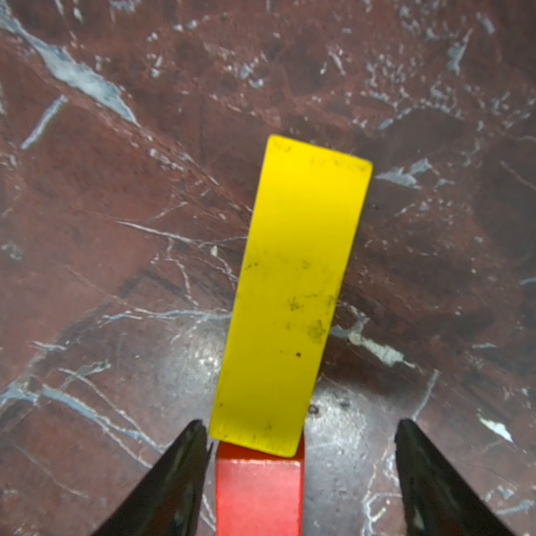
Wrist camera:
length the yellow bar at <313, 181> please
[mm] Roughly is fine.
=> 89 millimeters.
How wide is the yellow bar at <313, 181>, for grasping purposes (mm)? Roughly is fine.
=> 29 millimeters.
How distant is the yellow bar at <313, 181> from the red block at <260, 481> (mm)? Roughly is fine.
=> 91 millimeters.
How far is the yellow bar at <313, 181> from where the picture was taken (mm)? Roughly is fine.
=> 84 millimeters.
